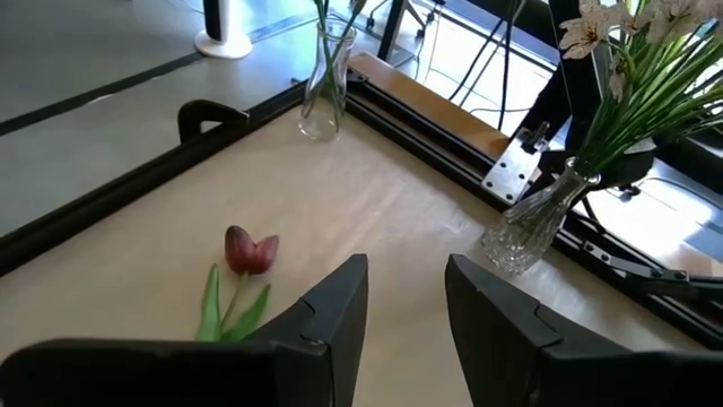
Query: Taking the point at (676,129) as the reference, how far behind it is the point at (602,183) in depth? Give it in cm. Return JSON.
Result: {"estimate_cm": 7.9}
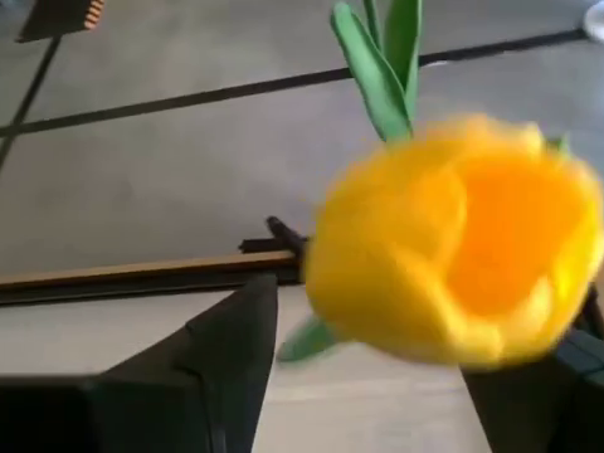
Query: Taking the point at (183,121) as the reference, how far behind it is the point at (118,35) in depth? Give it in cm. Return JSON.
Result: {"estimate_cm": 45.0}
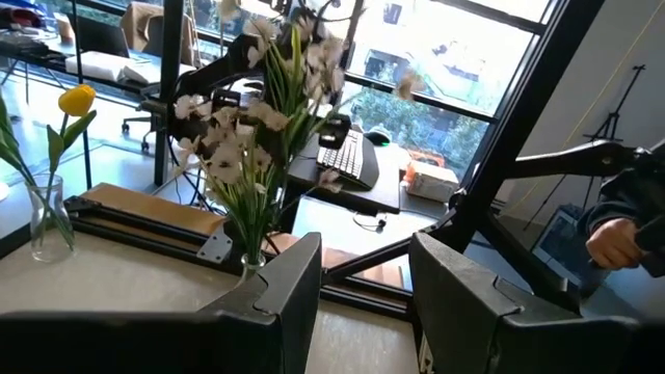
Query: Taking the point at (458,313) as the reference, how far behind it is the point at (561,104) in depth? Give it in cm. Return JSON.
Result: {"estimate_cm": 253.6}
